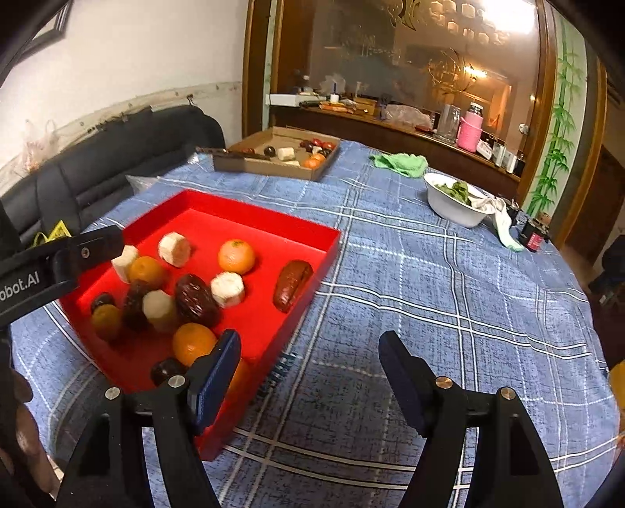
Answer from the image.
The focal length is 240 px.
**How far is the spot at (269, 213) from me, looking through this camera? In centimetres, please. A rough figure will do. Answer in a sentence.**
The range from the camera to the spot at (269, 213) is 27 centimetres.

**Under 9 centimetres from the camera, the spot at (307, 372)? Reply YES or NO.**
NO.

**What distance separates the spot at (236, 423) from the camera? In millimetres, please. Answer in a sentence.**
From the viewpoint of this photo, the spot at (236, 423) is 128 millimetres away.

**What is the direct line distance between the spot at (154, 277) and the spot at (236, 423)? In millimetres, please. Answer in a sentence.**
Measured in 3D, the distance from the spot at (154, 277) to the spot at (236, 423) is 147 millimetres.

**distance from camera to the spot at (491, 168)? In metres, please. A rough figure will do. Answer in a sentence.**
Relative to the camera, the spot at (491, 168) sits at a depth of 0.60 metres.

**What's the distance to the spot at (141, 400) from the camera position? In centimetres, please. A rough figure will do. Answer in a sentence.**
The z-distance from the camera to the spot at (141, 400) is 6 centimetres.

